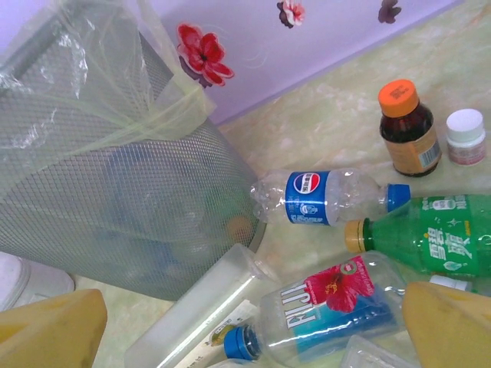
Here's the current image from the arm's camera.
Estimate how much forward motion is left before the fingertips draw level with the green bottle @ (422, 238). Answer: roughly 10.8cm
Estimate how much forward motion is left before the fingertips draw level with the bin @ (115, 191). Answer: roughly 13.2cm
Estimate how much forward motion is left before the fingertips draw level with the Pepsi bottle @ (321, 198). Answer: roughly 18.4cm
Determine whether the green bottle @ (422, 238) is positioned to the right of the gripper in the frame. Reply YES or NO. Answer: YES
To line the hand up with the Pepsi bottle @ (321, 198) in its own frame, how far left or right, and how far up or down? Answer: right by 6.9cm; down by 5.9cm
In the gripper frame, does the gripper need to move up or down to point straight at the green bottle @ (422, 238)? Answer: down
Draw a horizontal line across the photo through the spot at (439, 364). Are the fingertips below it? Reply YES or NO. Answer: NO
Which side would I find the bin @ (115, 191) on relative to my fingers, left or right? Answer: left
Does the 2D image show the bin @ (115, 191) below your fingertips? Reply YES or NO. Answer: NO
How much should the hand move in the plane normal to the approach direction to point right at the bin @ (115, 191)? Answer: left by 10.1cm; down by 2.6cm
